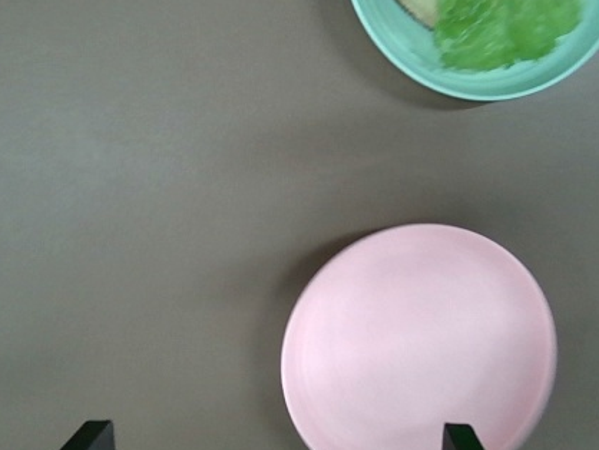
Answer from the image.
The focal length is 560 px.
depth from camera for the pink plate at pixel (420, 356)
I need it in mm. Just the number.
415

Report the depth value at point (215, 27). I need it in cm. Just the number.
37.4

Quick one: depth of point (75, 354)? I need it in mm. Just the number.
396

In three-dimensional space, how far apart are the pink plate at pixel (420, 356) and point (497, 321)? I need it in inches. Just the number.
2.5

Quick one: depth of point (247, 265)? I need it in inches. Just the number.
15.7

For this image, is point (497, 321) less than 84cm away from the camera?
yes

